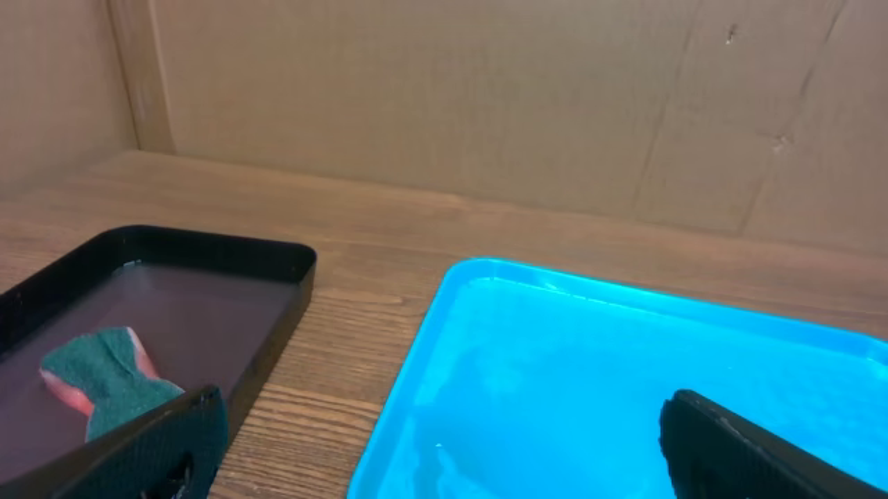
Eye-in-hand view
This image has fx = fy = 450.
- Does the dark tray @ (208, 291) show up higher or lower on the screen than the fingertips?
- Higher
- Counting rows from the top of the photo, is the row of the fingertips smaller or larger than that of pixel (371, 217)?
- Larger
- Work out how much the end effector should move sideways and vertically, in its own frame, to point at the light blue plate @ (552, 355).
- Right by 3.3in and down by 6.2in
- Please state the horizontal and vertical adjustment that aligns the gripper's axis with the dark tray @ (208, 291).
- Left by 7.9in and down by 5.0in
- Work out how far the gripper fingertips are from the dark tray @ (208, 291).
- 13.7in
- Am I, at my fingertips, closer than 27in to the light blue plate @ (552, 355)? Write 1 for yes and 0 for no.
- 1
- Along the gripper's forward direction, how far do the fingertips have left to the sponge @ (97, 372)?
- 5.2in
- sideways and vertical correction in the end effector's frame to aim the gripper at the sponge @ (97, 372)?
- Left by 8.0in and down by 4.2in
